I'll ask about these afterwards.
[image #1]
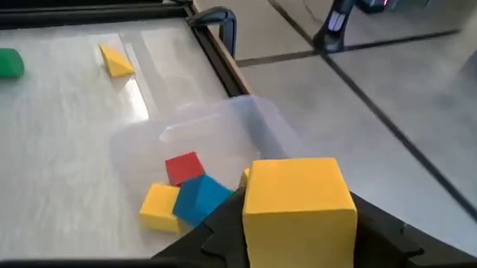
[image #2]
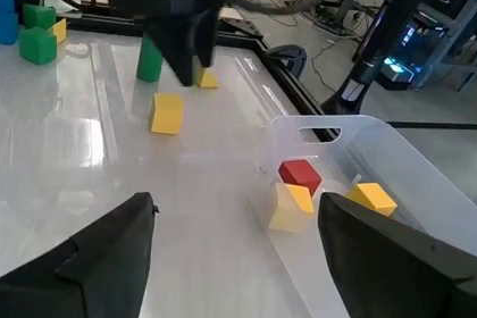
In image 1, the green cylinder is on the left.
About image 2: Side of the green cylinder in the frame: left.
